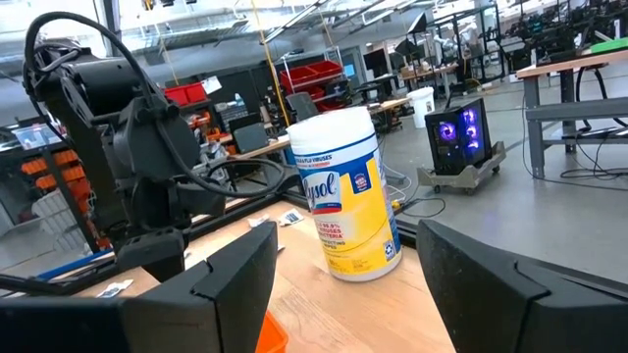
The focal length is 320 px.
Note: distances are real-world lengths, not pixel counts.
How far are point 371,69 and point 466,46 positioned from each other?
1544 millimetres

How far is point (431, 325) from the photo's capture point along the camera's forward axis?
1.060 feet

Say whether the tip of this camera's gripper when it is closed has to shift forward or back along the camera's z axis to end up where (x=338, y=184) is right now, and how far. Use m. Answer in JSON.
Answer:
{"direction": "forward", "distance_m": 0.263}

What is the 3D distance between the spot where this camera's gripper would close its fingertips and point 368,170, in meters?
0.271

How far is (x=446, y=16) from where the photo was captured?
186.65 inches

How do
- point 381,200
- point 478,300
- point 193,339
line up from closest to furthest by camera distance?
point 193,339
point 478,300
point 381,200

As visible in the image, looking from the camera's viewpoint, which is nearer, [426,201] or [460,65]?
[426,201]

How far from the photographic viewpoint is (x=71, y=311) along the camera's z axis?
0.035m

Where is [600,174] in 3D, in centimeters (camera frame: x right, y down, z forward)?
(188.2, -2.4, 208.5)

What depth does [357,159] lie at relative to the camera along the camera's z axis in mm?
364

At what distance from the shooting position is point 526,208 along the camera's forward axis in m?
1.958

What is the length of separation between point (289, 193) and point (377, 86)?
3.525m

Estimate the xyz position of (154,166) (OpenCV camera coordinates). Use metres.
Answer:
(-0.144, -0.010, 0.283)

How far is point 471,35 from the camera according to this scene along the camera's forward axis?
186.24 inches

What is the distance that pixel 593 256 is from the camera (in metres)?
1.439

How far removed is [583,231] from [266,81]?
4.163m

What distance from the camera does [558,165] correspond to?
7.753ft

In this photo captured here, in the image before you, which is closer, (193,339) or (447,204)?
(193,339)

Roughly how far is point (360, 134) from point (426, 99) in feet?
12.595

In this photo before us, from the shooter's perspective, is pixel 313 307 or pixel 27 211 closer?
pixel 313 307

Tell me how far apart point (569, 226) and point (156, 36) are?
5.109 metres

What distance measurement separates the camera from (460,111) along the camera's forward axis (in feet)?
7.579

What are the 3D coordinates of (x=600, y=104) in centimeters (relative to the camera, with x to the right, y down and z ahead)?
(150.9, -38.9, 167.2)

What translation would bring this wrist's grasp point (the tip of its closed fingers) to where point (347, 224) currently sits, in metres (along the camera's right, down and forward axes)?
(0.029, 0.038, 0.281)

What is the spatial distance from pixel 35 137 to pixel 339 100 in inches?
115.21

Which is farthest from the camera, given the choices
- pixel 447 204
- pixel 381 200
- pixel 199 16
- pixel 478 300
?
pixel 199 16

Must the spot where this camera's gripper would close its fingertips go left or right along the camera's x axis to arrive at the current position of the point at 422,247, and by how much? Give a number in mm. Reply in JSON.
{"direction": "right", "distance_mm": 24}
